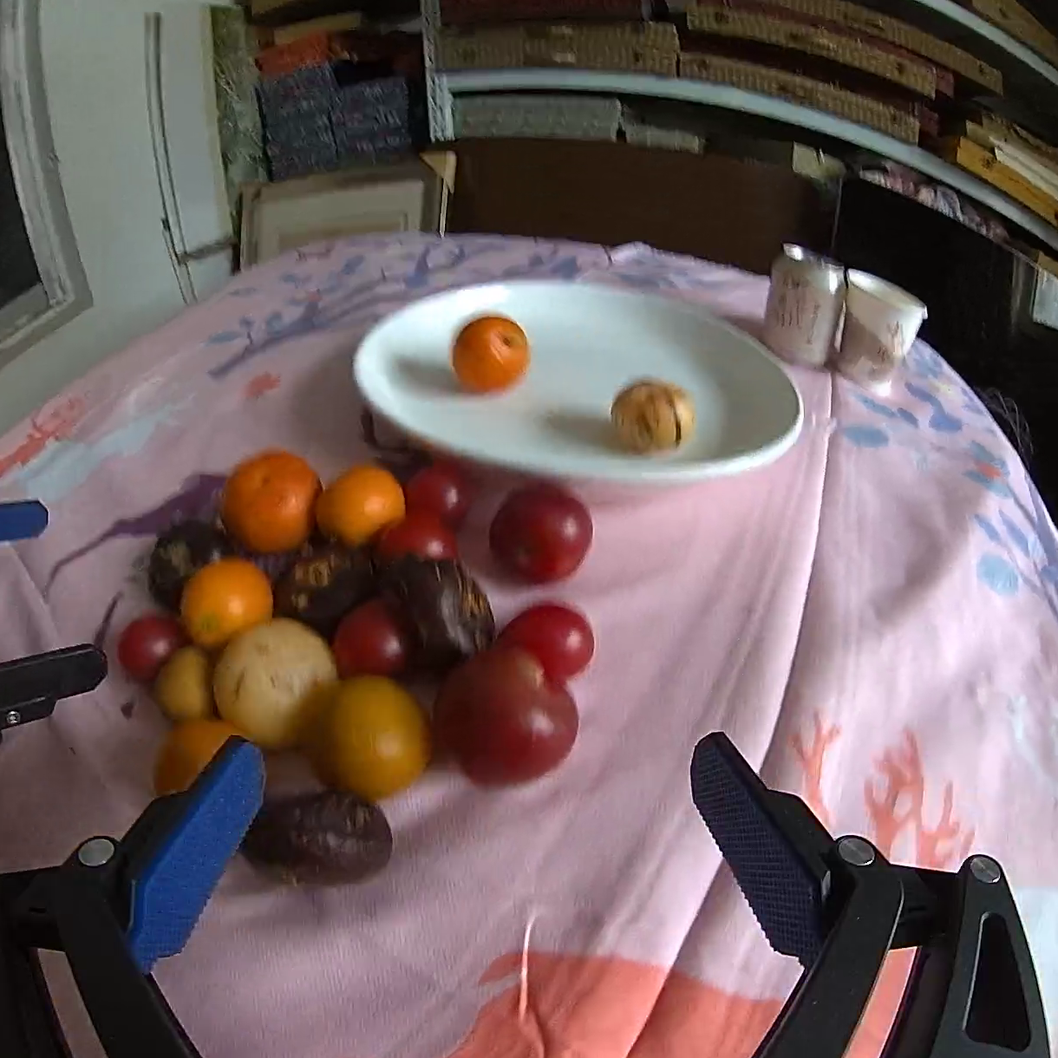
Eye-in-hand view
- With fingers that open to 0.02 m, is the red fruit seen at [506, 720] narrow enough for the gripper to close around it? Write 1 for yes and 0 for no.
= 0
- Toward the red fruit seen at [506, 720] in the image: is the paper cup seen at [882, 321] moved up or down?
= down
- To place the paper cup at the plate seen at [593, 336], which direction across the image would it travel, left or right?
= left
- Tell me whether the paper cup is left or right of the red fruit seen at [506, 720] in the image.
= right
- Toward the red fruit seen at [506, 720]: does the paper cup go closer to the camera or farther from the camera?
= closer
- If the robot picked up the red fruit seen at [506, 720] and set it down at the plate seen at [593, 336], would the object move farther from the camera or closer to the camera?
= farther
